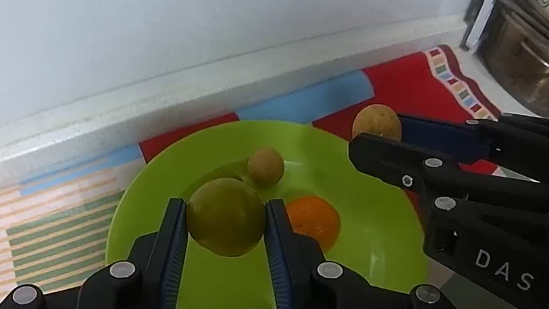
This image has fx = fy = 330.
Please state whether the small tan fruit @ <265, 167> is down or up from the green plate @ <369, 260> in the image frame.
up
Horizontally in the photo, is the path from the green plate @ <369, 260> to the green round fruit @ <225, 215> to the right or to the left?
left
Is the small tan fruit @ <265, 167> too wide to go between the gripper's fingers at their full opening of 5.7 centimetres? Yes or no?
No.
